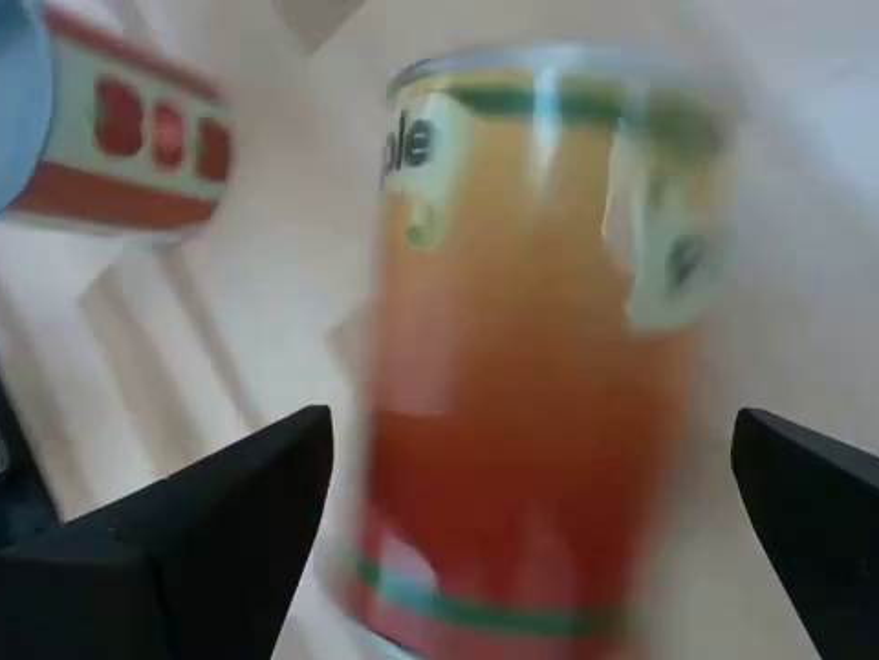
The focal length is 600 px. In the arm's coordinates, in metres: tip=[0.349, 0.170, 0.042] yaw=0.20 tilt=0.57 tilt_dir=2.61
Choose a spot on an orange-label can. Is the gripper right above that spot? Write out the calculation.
Orange-label can: at (557, 143)
Spot straight below the gripper: (545, 436)
Error right in the picture ≈ 0.012 m
Error up in the picture ≈ 0.044 m
Picture right, in the arm's axes = (cos(yaw), sin(yaw)) = (cos(0.20), sin(0.20)) = (0.980, 0.199)
Picture up, in the arm's axes = (-sin(yaw), cos(yaw)) = (-0.199, 0.980)
Move = error right × picture right + error up × picture up = 0.012 × (0.980, 0.199) + 0.044 × (-0.199, 0.980) = (0.003, 0.046) m
Goal = tip + move = (0.349, 0.170) + (0.003, 0.046) = (0.352, 0.216) m
Length of the move = √(0.003² + 0.046²) = 0.046 m
Lined up (within 0.02 m)? 0.046 ≥ 0.02, so no
